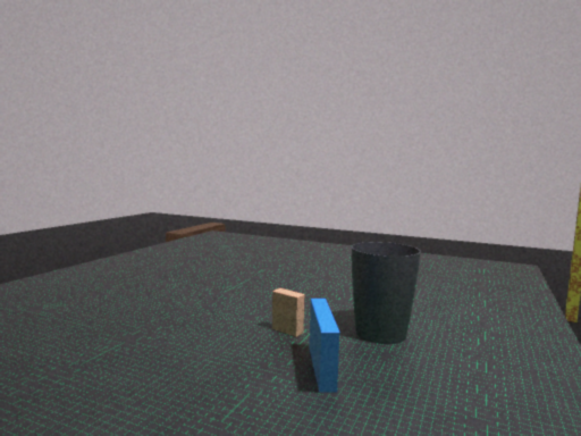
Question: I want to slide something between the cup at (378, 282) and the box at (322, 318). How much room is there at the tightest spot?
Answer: 6 cm

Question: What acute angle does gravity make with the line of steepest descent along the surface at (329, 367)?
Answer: 0°

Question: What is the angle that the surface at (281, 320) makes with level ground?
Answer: 90°

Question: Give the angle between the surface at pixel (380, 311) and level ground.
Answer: 84°

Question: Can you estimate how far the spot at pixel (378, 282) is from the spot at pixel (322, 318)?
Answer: 12 cm

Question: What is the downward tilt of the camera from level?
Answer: 8°

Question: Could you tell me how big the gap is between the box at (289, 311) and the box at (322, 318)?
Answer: 4 cm

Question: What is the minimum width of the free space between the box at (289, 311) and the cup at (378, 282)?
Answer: 7 cm

